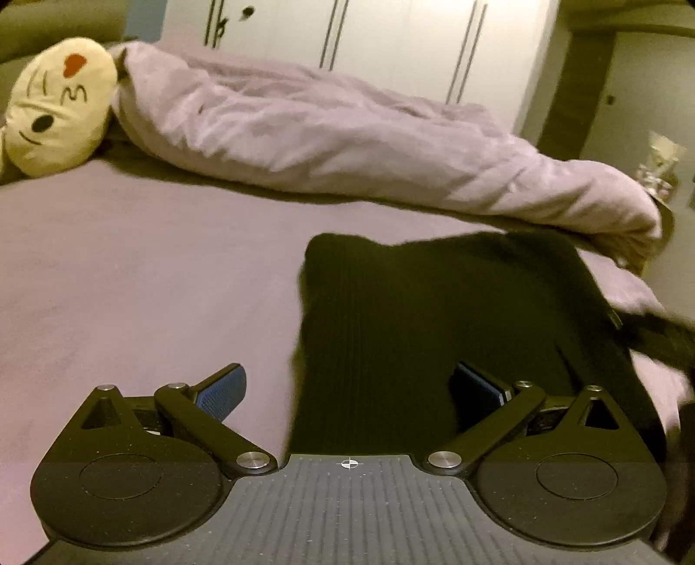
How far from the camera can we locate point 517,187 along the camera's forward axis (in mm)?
475

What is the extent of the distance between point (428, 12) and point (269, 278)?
6.548 feet

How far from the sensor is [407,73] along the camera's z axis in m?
1.620

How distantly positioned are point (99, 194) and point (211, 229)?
22.0cm

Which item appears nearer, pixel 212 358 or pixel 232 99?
pixel 212 358

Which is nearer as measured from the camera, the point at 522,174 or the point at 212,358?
the point at 212,358

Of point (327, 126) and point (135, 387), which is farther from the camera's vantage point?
point (327, 126)

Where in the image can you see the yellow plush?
(57, 104)

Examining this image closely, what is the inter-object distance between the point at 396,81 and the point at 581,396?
2039 millimetres

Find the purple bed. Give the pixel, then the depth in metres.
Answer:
[130, 283], 0.243 metres

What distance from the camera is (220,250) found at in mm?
308

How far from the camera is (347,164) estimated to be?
0.423m

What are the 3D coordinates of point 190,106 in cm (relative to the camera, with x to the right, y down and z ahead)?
(-24.2, -27.7, 40.1)

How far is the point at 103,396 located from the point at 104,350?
14.9cm

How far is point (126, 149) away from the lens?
47.2 centimetres

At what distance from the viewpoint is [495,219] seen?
512mm

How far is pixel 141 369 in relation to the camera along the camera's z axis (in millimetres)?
182

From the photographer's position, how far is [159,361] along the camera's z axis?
0.192m

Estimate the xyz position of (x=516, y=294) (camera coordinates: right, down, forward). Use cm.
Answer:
(12.3, 0.6, 21.6)
